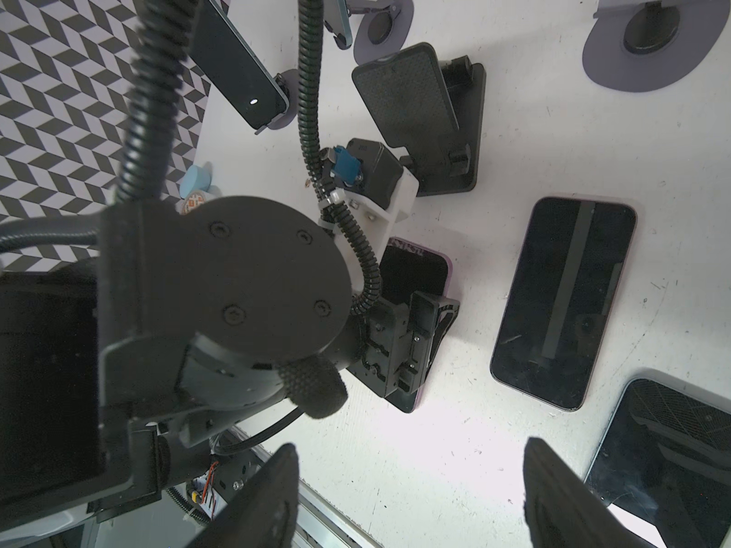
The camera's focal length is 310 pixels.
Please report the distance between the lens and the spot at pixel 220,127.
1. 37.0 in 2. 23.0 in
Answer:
2
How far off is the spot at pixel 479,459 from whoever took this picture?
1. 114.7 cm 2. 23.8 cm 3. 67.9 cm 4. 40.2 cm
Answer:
2
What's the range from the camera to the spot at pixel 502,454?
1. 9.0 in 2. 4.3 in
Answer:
1
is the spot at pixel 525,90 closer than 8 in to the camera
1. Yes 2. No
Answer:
2
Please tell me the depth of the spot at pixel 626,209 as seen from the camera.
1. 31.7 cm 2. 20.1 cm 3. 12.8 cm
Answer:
2
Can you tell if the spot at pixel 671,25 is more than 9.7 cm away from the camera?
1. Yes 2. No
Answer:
1
